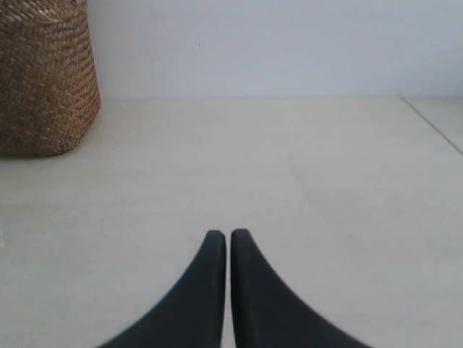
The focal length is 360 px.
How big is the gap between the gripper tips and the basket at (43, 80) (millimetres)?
420
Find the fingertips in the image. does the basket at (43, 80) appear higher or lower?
higher
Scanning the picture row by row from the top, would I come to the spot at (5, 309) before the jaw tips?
no
